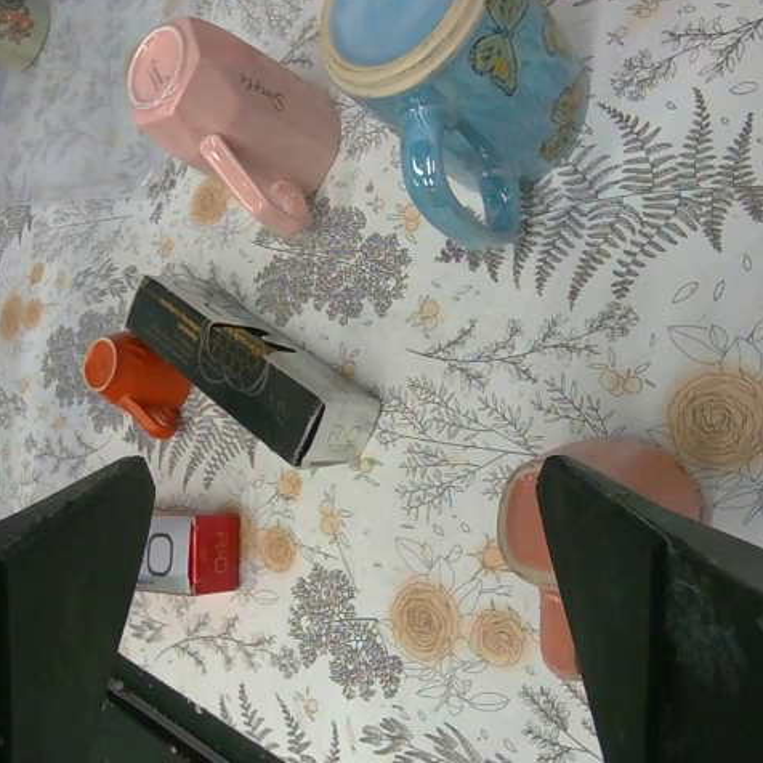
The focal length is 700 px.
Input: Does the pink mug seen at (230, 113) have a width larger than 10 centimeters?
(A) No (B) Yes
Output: A
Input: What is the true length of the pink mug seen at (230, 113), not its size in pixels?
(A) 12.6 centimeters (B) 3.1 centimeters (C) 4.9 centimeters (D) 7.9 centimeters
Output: A
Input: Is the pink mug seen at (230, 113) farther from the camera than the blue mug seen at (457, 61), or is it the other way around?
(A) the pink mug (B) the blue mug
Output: A
